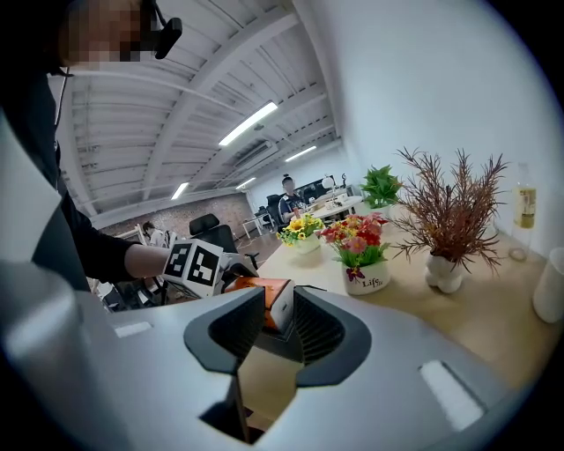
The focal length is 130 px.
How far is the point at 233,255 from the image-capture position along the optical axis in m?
0.28

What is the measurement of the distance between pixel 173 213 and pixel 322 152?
5542 mm

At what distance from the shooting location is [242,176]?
461.1cm

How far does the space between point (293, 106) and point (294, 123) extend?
112.4 centimetres

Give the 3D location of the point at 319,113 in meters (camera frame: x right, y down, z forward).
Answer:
(1.037, -3.029, 2.987)

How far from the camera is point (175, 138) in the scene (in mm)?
1933

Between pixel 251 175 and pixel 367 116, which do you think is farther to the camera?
pixel 251 175

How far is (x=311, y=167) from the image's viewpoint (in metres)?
4.37

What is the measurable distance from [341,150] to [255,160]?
2.93 metres

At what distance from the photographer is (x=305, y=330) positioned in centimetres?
8.5

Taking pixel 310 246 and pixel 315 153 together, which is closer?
pixel 310 246

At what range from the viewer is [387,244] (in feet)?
0.88

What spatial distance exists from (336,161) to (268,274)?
15.278 ft

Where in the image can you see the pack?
[274,290]

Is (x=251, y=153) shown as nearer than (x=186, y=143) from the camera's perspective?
No

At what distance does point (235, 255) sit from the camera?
0.934ft

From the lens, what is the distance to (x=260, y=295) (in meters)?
0.09

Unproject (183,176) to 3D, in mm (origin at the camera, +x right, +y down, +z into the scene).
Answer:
(-3051, -1446, 3481)
